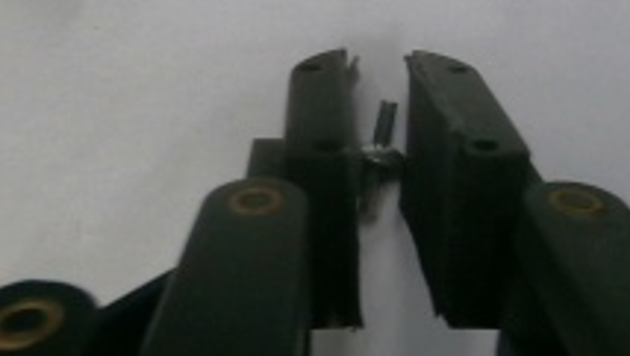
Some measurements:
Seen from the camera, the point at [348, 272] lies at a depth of 8.8 centimeters.
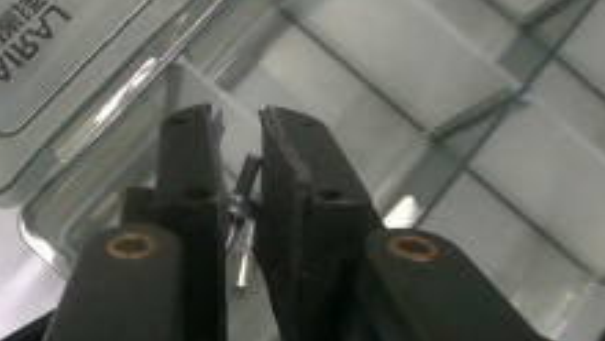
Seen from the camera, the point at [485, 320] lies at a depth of 7.0 centimeters.
